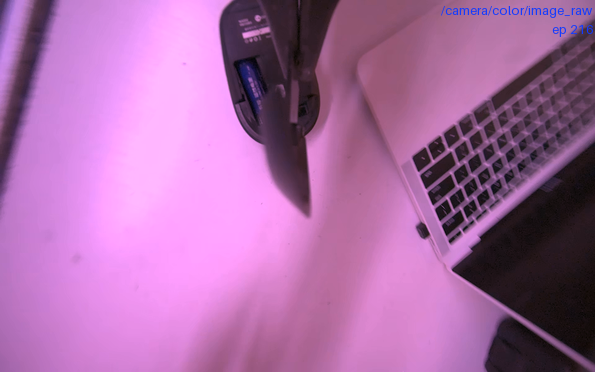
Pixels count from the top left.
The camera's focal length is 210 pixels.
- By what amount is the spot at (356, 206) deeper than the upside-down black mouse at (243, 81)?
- 6 cm
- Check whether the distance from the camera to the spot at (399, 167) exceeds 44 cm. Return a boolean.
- false
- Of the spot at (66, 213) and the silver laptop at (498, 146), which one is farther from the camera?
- the silver laptop at (498, 146)
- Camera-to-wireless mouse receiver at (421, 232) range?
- 21 cm
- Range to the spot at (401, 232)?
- 21 cm
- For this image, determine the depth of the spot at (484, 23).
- 20 cm
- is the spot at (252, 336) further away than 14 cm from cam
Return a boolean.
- true
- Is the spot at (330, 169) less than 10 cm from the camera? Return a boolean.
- false
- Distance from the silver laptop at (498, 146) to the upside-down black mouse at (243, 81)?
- 26 cm
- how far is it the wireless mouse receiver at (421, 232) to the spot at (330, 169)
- 11 cm
